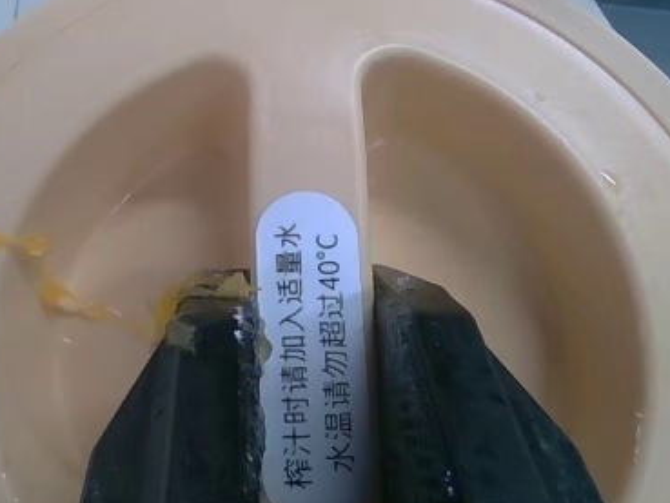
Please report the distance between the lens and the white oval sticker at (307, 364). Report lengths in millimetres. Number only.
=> 87
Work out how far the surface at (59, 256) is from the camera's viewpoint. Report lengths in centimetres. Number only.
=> 10.6
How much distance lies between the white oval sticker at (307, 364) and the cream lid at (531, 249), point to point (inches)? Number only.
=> 1.8
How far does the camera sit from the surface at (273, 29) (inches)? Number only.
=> 4.3
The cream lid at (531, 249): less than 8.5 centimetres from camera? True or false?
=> False
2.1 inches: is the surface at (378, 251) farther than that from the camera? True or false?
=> True
